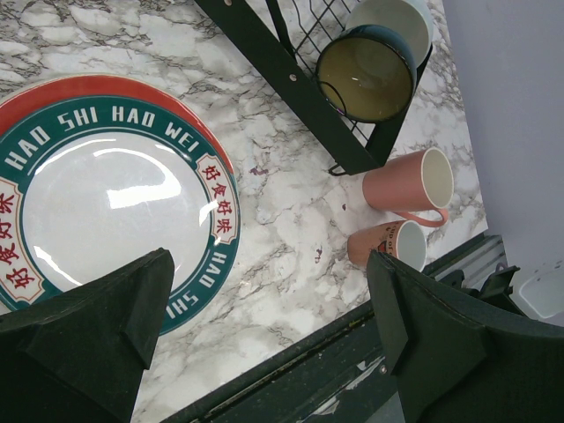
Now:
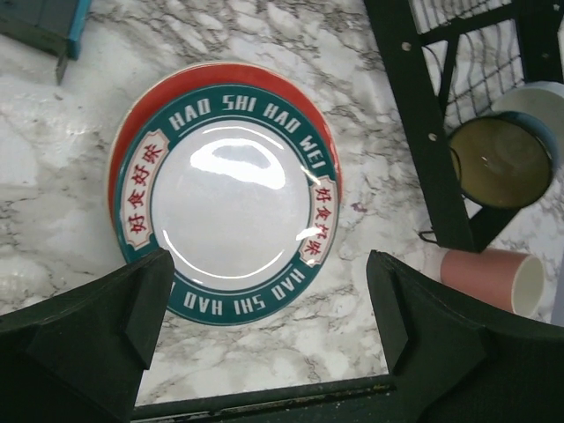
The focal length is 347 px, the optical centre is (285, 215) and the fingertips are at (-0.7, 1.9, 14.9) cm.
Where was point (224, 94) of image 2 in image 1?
[56, 115]
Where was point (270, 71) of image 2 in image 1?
[101, 75]
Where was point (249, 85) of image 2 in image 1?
[81, 96]
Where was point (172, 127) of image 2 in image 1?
[14, 168]
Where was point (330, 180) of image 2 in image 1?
[211, 156]
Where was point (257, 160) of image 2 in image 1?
[128, 166]
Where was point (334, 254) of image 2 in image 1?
[252, 223]
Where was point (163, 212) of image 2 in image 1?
[48, 255]
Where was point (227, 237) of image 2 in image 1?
[131, 251]
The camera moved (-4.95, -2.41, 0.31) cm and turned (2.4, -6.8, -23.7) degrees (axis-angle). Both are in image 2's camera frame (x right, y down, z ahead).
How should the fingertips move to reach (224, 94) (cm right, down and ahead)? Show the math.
In image 1: (56, 115)
Lens distortion: small
Without the rotation = (56, 115) rotated by (-2.4, 6.8, 23.7) degrees = (164, 66)
Shift in x = 164 - 224 = -60 px
Pixels from centre = 164 - 285 = -121 px
Depth = (focal length * move right - pixels from centre * move ahead) / shift = (347 * (-4.95) - (-121) * 0.31) / (-60) = (-1717.65 - (-37.51)) / (-60) = -1680.14 / (-60) = 28.0 cm
Right of the camera = (x - centre x) * depth / focal length = (224 - 285) * 28.0 / 347 = -4.9 cm
Down from the camera = (y - centre y) * depth / focal length = (94 - 215) * 28.0 / 347 = -9.8 cm
From the fingertips = (right, down, depth) - fingertips = (-4.9, -9.8, 28.0) - (-0.7, 1.9, 14.9) = (-4.2, -11.7, 13.1) cm
Is that point where the fingertips would close? no
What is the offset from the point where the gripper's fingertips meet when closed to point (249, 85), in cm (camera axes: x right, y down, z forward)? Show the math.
In image 1: (81, 96)
Lens distortion: small
Without the rotation = (81, 96) rotated by (-2.4, 6.8, 23.7) degrees = (191, 58)
Shift in x = 191 - 249 = -58 px
Pixels from centre = 191 - 285 = -94 px
Depth = (focal length * move right - pixels from centre * move ahead) / shift = (347 * (-4.95) - (-94) * 0.31) / (-58) = (-1717.65 - (-29.14)) / (-58) = -1688.51 / (-58) = 29.1 cm
Right of the camera = (x - centre x) * depth / focal length = (249 - 285) * 29.1 / 347 = -3.0 cm
Down from the camera = (y - centre y) * depth / focal length = (85 - 215) * 29.1 / 347 = -10.9 cm
From the fingertips = (right, down, depth) - fingertips = (-3.0, -10.9, 29.1) - (-0.7, 1.9, 14.9) = (-2.3, -12.8, 14.2) cm
Is that point where the fingertips would close? no
